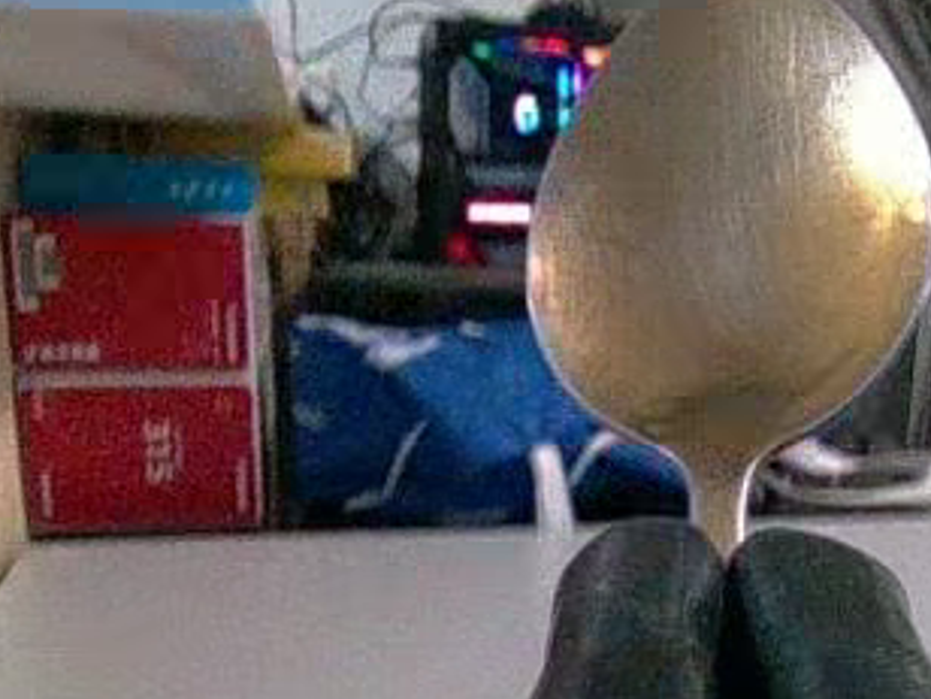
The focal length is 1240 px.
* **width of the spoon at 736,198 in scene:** 1.7 inches
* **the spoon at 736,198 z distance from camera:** 5.0 inches
